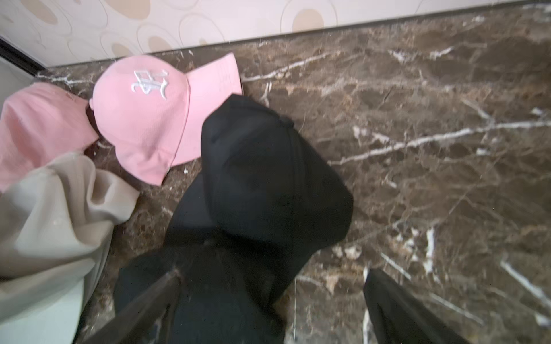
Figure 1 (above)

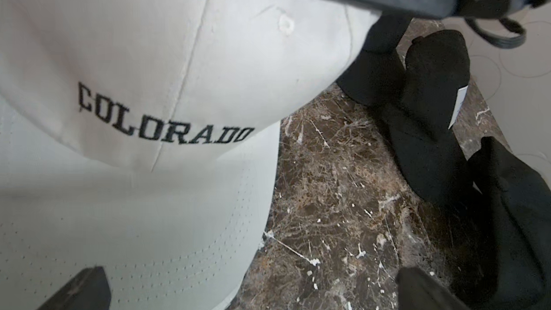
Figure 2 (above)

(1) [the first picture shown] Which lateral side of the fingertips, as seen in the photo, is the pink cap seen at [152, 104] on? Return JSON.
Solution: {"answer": "left"}
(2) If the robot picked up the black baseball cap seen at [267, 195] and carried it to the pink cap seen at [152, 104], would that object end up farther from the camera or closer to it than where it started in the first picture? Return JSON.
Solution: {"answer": "farther"}
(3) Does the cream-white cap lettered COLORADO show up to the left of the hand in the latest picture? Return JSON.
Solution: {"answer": true}
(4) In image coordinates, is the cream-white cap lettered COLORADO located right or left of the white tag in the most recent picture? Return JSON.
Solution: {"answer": "left"}
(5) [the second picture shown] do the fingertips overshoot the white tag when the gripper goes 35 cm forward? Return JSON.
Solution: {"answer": true}
